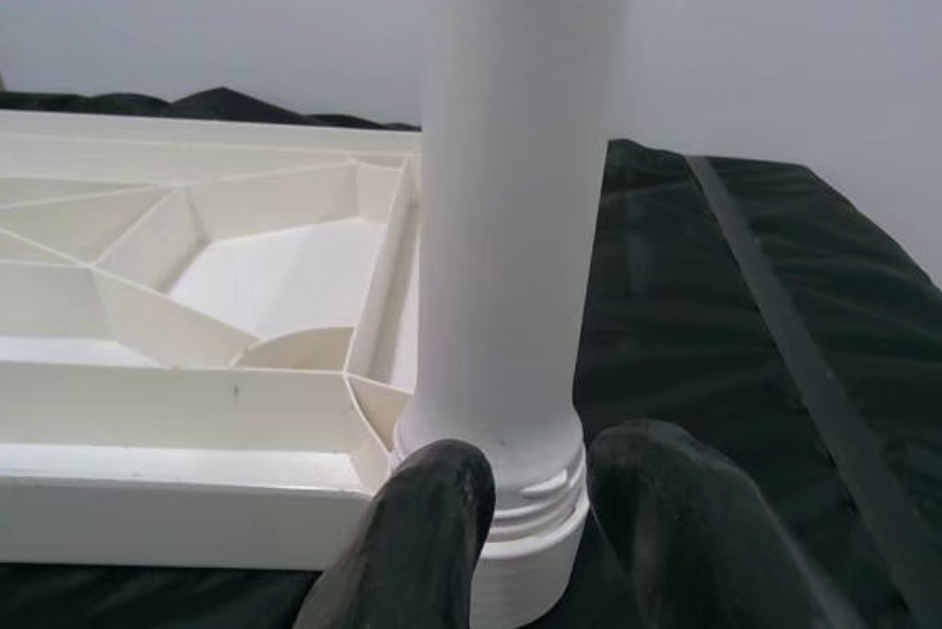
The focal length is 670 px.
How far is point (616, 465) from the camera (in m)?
0.092
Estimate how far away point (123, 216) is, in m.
0.287
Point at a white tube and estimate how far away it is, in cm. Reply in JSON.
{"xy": [519, 68], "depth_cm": 10.0}
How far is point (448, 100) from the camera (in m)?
0.108
